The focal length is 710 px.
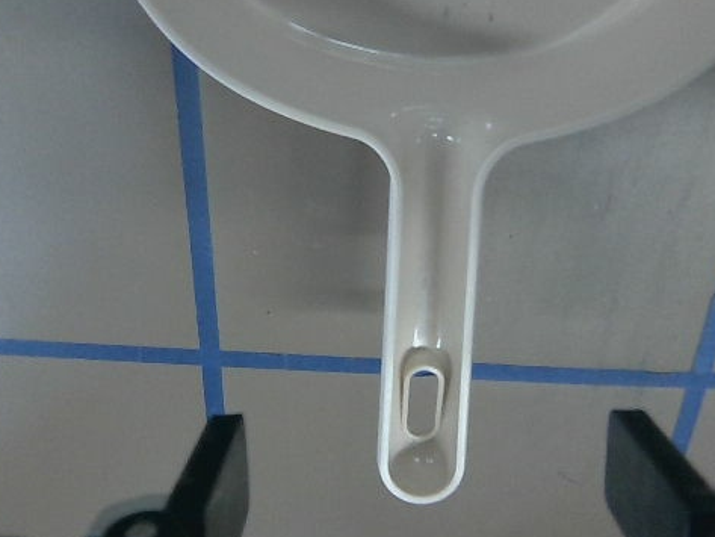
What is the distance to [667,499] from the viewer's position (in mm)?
116

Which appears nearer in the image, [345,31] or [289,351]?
[345,31]

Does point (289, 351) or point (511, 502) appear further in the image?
point (511, 502)

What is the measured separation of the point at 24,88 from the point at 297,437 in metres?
0.21

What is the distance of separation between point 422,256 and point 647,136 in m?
0.12

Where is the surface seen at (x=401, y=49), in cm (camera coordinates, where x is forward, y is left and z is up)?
(26.7, -1.7, 8.3)

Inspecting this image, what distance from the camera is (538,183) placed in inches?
11.61

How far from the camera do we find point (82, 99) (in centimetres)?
28.7

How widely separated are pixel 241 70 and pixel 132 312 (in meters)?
0.14

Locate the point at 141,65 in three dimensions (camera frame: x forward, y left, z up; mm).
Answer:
(279, 85, 80)

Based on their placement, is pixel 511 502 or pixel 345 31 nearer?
pixel 345 31

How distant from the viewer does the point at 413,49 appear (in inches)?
10.47

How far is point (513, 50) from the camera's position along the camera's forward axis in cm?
26.2

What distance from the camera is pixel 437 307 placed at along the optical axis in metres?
0.24

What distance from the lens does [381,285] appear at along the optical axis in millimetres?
323

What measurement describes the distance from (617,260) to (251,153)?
0.17 metres

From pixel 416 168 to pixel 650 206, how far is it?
0.411 ft

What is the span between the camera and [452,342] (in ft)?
0.81

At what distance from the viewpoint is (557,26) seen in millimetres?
260

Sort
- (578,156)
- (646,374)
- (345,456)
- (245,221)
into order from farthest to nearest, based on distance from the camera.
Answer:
1. (345,456)
2. (646,374)
3. (245,221)
4. (578,156)

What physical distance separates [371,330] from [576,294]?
9.6 centimetres

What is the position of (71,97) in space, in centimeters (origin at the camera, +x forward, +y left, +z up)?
(28.7, 11.5, 6.9)

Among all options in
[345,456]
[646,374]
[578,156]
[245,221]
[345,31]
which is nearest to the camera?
[345,31]
